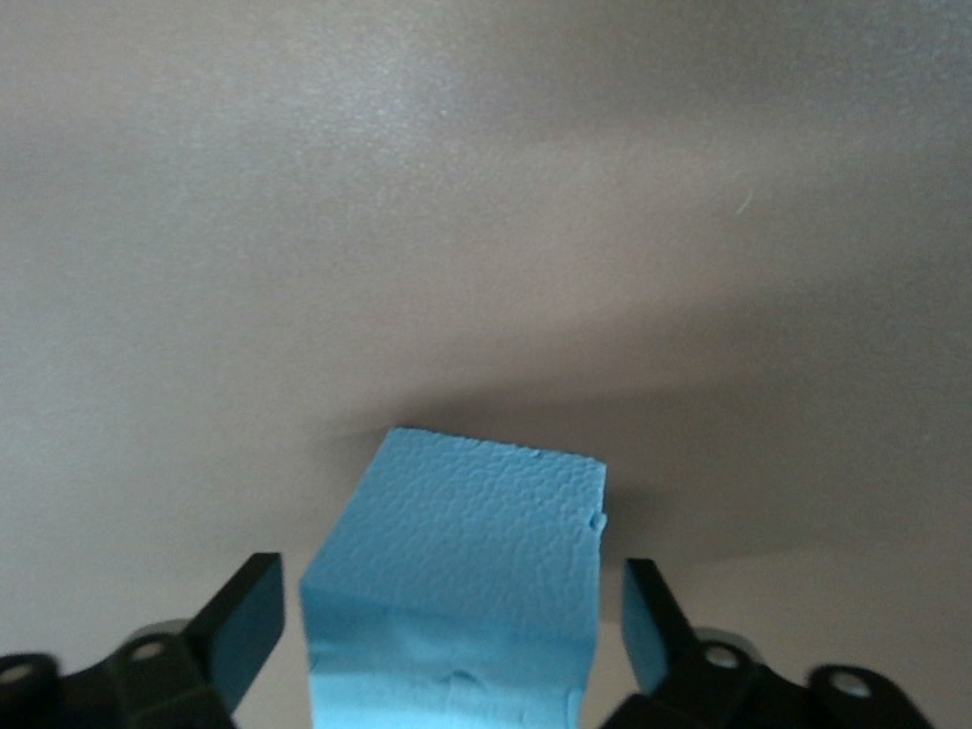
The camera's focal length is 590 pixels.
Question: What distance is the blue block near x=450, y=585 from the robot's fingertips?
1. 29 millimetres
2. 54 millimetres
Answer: 2.

